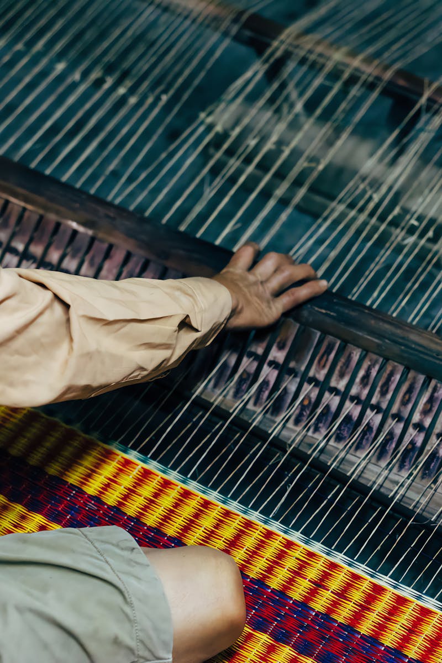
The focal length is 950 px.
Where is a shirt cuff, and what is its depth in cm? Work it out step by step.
Position in the image: (209, 305)
Edges: (203, 276), (214, 335)
Span in pixels = sqrt((214 - 203)**2 + (335 - 276)**2) = 60 px
Real span ~ 9.5 cm
Distance from the camera = focal length * real span / span in pixels = 950 * 9.5 / 60 = 150.4 cm
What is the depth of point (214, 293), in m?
1.52
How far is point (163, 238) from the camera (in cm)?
176.9
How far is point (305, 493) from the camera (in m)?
1.72
